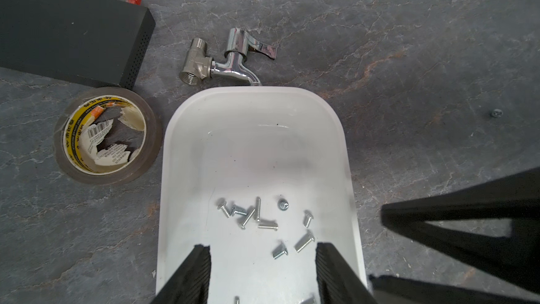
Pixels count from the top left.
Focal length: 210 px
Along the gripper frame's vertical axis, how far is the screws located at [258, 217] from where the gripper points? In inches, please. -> down: 3.4 inches
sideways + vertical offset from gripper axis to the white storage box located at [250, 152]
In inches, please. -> left: 0.4 inches, down: 1.4 inches
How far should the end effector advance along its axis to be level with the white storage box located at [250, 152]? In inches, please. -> 5.9 inches
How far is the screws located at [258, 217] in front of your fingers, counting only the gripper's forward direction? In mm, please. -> 105 millimeters
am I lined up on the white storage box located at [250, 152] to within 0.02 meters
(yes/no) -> no
